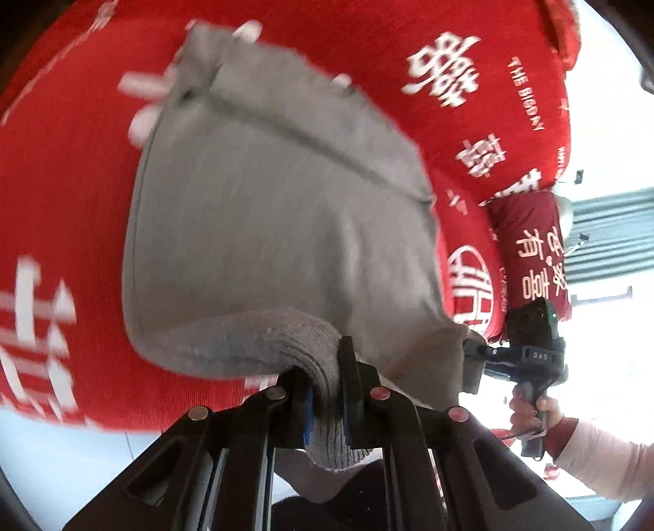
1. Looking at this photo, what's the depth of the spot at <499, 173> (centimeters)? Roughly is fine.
67 cm
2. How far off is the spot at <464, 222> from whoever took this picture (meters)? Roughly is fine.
0.62 m
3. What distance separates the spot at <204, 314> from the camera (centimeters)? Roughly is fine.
16 cm
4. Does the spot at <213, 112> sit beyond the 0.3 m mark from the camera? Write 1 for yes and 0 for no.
0
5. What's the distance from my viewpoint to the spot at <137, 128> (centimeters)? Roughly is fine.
13 cm
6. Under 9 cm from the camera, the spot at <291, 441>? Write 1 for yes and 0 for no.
1
